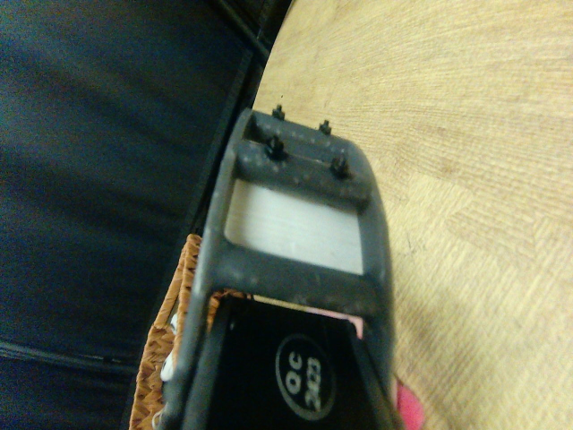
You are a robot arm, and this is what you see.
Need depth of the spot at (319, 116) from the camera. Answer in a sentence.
The range from the camera to the spot at (319, 116) is 11 inches.

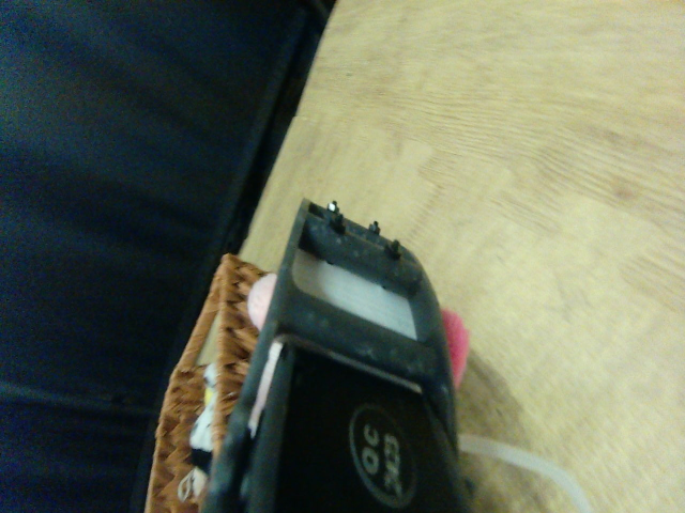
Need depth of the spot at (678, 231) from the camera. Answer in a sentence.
The range from the camera to the spot at (678, 231) is 4 inches.

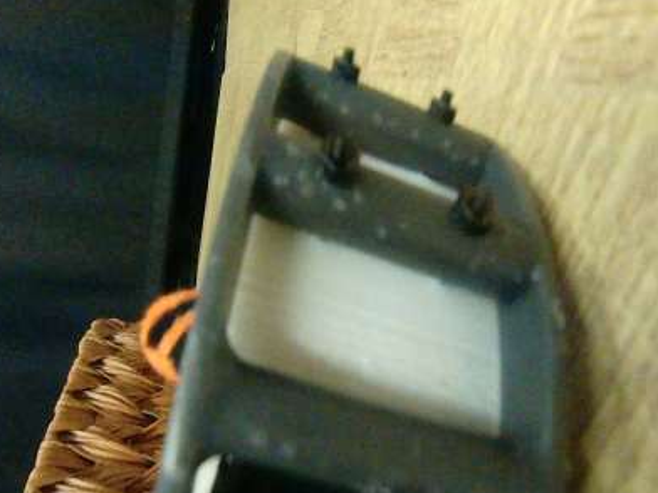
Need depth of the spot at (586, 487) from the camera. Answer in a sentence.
The range from the camera to the spot at (586, 487) is 3 inches.

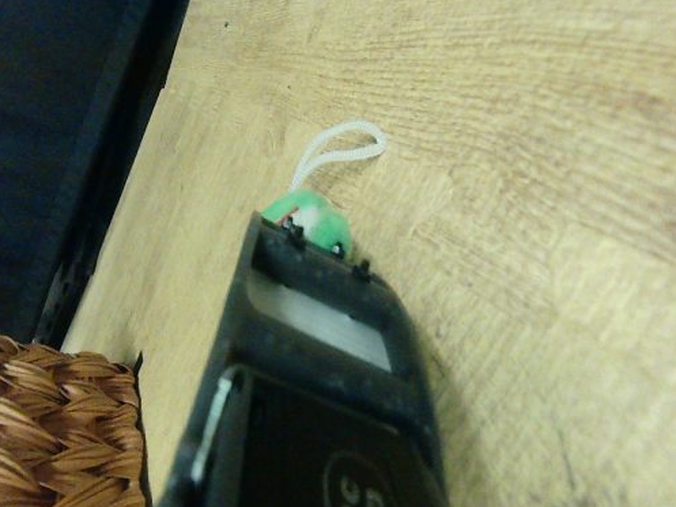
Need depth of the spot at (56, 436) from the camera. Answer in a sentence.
The range from the camera to the spot at (56, 436) is 6 inches.

